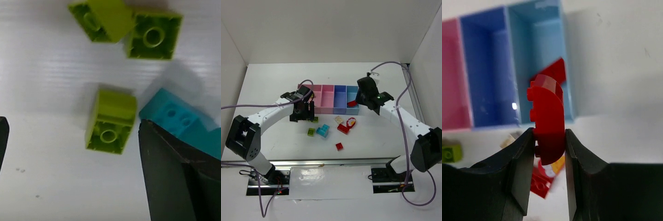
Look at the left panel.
Query: The green brick at (111, 119) sideways from the fingers: how far?
A) 0.03m to the left
B) 0.03m to the right
Result: B
Query: The cyan brick at (183, 122) sideways from the fingers: how far?
A) 0.09m to the left
B) 0.09m to the right
Result: B
Query: Along the gripper's pointing direction, how far is the fingertip plane from the cyan brick at (183, 122)?
A) 0.07m
B) 0.04m
Result: B
Query: Would the green brick at (111, 119) remain out ahead of the end effector after it moves 0.02m forward?
A) No
B) Yes
Result: B
